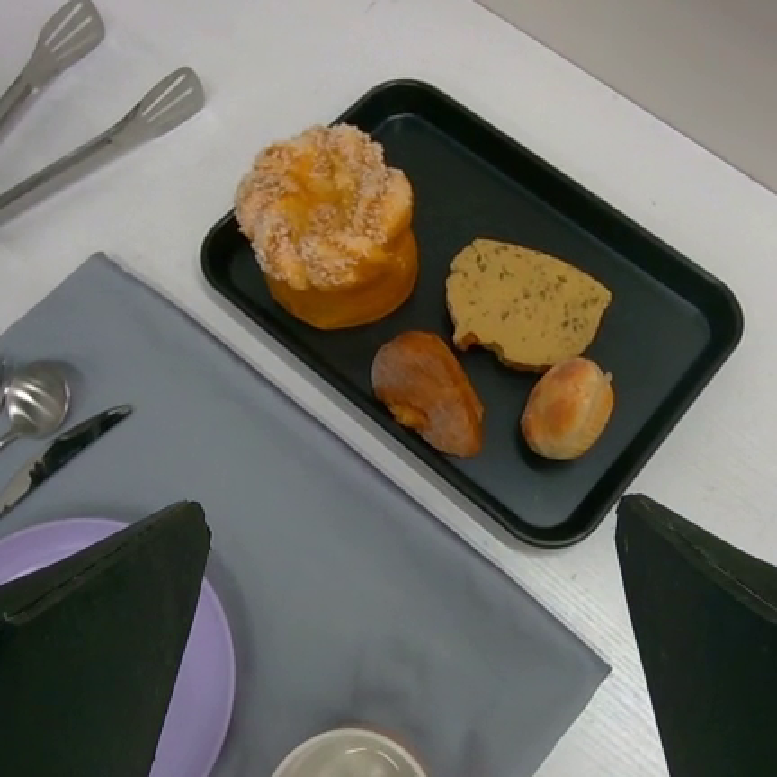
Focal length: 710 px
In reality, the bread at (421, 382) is 55 millimetres wide.
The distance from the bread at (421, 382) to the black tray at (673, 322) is 193 millimetres.
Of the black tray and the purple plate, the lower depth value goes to the purple plate.
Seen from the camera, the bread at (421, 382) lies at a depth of 475 millimetres.
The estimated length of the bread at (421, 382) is 95 millimetres.
